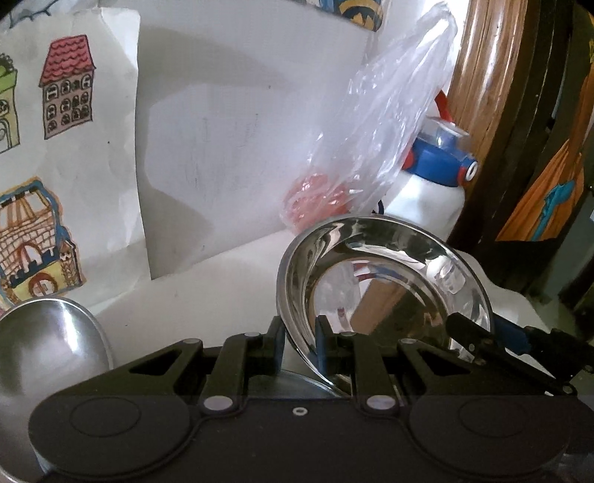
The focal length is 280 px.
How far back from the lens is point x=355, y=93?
200 mm

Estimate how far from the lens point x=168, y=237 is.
222 mm

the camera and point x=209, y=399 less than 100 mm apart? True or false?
true

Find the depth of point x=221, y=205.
245 mm

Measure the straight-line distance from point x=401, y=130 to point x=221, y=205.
169 mm

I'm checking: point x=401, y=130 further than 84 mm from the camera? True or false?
true

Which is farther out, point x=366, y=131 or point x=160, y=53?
point x=366, y=131

